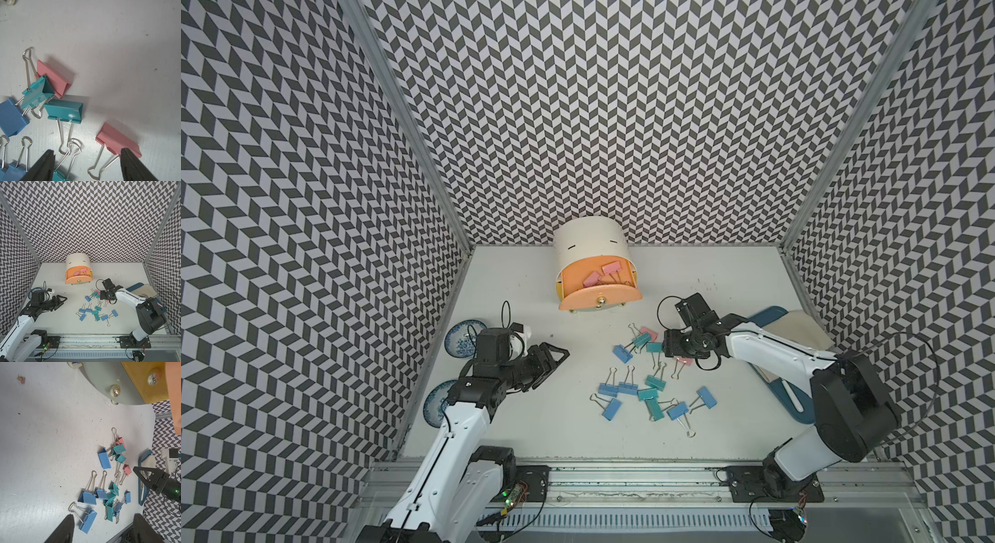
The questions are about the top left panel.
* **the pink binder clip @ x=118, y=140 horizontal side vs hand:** right
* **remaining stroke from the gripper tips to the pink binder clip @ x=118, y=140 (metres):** 0.023
